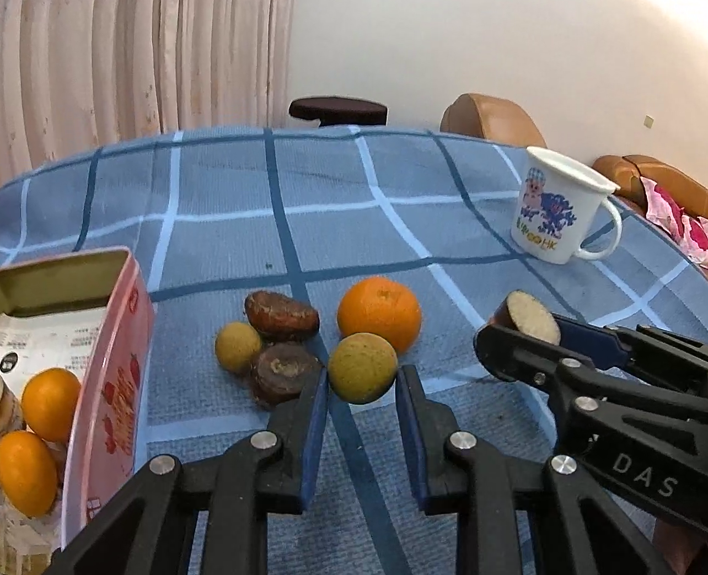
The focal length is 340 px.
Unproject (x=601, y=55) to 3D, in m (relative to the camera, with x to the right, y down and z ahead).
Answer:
(1.769, -1.673, 1.504)

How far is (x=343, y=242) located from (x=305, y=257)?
39mm

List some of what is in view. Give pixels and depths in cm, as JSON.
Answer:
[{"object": "tabletop", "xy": [332, 206], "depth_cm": 32.1}, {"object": "orange", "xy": [379, 312], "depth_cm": 17.2}, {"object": "yellow-green fruit", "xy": [362, 367], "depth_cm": 11.2}]

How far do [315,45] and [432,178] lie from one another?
7.558 feet

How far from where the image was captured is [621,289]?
26.7cm

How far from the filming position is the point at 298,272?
0.24 meters

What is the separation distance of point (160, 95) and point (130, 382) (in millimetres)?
1431

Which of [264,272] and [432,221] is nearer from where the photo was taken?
[264,272]

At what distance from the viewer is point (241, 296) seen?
0.21 metres

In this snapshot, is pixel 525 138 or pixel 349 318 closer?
pixel 349 318

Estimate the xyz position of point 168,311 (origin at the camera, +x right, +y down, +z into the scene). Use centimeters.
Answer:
(-12.0, 1.6, 19.6)

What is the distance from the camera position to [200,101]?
4.503 ft

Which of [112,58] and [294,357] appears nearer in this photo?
[294,357]

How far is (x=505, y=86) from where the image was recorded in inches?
75.06

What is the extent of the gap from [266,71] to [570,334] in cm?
230.4

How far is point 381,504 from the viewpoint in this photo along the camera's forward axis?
12.2cm

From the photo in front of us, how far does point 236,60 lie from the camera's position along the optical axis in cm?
158.2

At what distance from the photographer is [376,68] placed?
2044mm
